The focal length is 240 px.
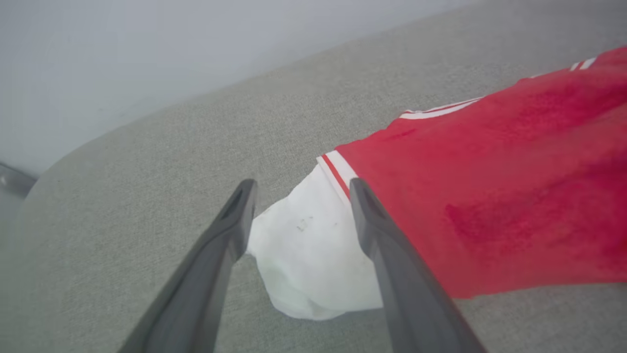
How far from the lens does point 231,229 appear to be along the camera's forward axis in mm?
78

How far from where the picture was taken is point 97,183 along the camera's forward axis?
256mm

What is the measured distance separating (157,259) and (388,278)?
19.3 centimetres

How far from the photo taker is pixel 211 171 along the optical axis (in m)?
0.229

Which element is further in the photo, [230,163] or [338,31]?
[338,31]

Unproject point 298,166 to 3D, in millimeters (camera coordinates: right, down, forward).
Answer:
(-12, -2, 213)

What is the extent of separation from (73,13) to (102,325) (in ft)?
1.429

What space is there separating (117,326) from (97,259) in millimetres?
67

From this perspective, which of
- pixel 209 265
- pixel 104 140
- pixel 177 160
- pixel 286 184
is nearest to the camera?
pixel 209 265

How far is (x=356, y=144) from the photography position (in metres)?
0.205

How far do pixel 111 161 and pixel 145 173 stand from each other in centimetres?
7.0

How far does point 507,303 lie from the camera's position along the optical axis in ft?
0.449

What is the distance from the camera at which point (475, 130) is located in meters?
0.173

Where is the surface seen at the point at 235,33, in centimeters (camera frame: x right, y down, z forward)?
(-13.7, -24.7, 42.8)

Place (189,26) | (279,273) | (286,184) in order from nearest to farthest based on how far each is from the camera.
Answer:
1. (279,273)
2. (286,184)
3. (189,26)

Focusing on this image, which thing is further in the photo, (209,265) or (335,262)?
(335,262)

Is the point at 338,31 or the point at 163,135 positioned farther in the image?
the point at 338,31

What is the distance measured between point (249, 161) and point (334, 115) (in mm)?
96

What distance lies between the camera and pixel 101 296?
0.589ft

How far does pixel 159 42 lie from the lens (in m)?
0.403

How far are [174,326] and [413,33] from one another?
379 mm

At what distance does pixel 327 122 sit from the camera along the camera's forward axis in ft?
0.779

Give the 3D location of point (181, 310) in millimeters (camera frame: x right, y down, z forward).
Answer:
(-31, 34, 57)
